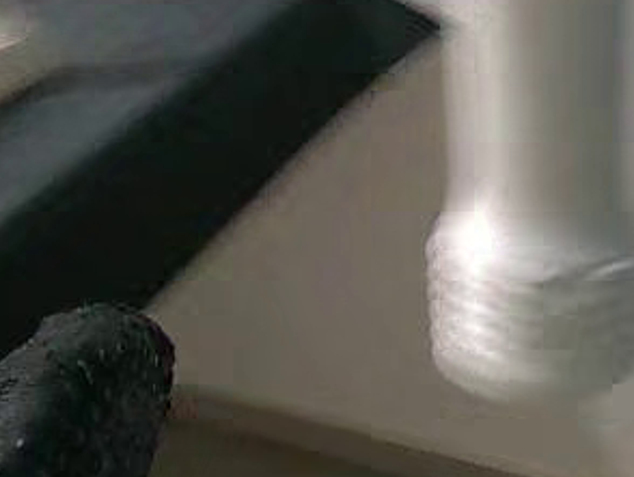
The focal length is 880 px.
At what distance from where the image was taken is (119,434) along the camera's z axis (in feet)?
0.273

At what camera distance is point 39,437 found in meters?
0.070

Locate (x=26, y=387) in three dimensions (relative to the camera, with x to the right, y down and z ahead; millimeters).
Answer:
(-24, 13, 76)

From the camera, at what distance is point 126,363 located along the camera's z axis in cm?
8.8

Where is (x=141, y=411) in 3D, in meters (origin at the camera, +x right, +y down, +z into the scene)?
(-0.018, 0.018, 0.091)

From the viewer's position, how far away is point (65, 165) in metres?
0.461

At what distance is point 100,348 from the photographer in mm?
85

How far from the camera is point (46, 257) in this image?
426 mm

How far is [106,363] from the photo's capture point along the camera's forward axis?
0.275 ft

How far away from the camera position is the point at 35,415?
0.235 ft

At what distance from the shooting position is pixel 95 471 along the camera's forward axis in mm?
77
